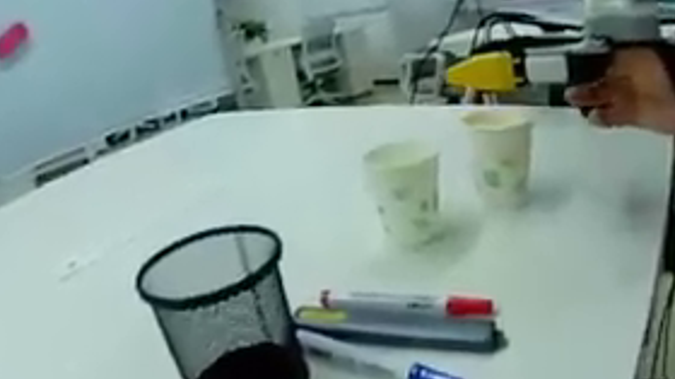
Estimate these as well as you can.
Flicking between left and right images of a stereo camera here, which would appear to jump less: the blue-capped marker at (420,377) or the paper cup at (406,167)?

The paper cup.

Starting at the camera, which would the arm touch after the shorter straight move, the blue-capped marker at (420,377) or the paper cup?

The blue-capped marker.

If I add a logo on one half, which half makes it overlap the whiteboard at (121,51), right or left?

Left.

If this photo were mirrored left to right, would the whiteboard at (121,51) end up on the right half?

Yes.

